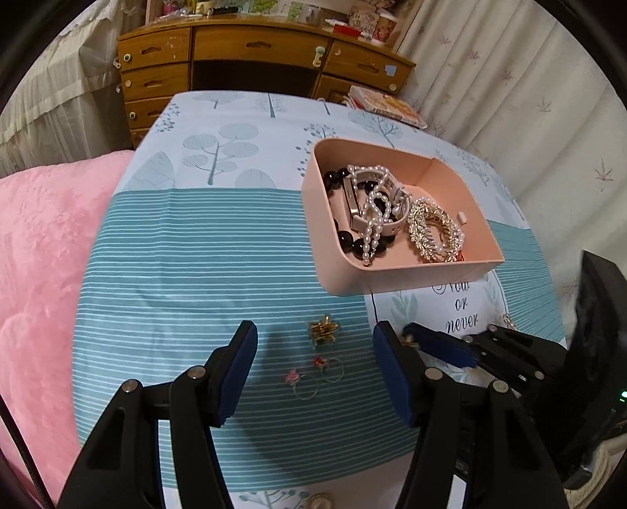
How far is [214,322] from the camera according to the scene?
0.468 ft

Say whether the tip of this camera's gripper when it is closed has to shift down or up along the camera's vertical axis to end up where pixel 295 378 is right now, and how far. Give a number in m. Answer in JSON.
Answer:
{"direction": "down", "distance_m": 0.036}

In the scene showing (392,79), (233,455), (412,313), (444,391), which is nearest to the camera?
(444,391)

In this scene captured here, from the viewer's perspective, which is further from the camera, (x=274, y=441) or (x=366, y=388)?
(x=366, y=388)

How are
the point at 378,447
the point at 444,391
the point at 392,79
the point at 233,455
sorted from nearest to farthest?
the point at 444,391
the point at 233,455
the point at 378,447
the point at 392,79

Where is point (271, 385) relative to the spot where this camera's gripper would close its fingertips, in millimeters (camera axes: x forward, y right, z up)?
(4, -25, -39)

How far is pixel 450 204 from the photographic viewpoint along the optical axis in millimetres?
240

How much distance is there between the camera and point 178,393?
0.062 metres

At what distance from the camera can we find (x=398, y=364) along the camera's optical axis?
0.272 feet

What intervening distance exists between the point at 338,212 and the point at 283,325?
0.110 meters

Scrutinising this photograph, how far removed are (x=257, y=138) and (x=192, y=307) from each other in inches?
7.51

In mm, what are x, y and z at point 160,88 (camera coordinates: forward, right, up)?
(623, -609, 713)

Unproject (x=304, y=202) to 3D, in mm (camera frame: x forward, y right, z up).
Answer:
(201, -7, 54)

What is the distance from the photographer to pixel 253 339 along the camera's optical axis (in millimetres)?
112

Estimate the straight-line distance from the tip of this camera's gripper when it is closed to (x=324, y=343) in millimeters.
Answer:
30

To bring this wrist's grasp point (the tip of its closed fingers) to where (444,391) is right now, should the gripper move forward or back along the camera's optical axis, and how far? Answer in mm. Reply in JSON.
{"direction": "back", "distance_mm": 66}

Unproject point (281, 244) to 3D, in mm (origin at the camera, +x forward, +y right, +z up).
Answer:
(181, -23, 16)

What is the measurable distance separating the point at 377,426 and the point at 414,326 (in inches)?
3.02

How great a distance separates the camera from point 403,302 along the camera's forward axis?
186 mm

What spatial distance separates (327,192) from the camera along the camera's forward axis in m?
0.208

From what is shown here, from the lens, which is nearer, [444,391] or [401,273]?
[444,391]

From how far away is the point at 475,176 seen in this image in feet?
1.160

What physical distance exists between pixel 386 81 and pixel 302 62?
34.0cm

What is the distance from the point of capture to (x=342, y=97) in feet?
2.630

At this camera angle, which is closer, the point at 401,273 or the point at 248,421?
the point at 248,421

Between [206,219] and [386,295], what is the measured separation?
0.155 meters
